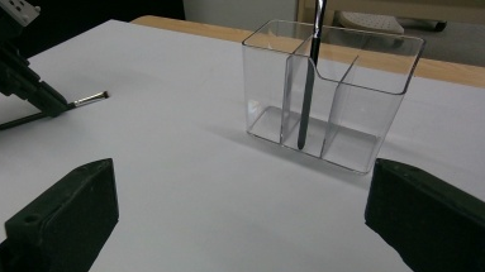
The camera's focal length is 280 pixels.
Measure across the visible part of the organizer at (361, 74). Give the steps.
Physical size: about 12.4 cm
Edge pixels: (244, 55), (397, 108)
Size in pixels = sqrt((397 - 244)^2 + (108 - 55)^2) = 162 px
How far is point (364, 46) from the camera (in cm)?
23.2
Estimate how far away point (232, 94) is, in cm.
35.9
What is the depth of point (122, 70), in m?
0.443
